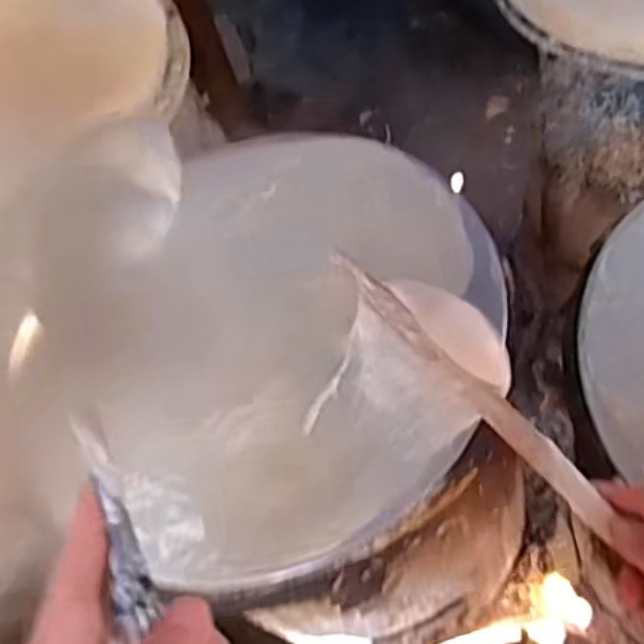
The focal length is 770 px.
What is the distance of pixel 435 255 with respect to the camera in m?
0.589

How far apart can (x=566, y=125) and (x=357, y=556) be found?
64.7 centimetres

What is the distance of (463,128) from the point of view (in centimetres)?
178.3

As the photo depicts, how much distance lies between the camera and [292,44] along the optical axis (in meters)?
2.057

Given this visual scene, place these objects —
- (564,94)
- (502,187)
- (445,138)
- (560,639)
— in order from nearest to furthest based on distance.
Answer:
(564,94), (560,639), (502,187), (445,138)

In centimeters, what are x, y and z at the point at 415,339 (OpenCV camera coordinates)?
(6.7, 1.2, 53.6)

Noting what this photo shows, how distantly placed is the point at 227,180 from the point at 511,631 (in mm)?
820

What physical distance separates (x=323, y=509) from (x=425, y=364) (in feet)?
0.382

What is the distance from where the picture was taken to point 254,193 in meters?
0.657

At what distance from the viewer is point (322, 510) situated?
515 millimetres

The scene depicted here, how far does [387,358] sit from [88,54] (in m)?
0.437

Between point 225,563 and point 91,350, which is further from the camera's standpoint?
point 91,350

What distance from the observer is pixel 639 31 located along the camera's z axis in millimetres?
673

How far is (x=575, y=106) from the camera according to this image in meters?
0.946

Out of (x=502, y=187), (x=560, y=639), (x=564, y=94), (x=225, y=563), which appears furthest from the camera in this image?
(x=502, y=187)

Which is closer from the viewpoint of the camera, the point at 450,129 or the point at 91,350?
the point at 91,350

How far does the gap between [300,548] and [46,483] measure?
0.181 m

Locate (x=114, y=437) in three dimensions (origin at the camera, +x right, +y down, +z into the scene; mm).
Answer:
(-138, 77, 563)

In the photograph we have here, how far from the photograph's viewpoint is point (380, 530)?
50.2 centimetres

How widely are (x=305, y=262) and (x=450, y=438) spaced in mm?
187

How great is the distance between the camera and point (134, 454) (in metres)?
0.557

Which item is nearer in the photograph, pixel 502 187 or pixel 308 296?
pixel 308 296

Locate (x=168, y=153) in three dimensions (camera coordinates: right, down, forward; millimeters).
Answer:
(-69, -78, 366)
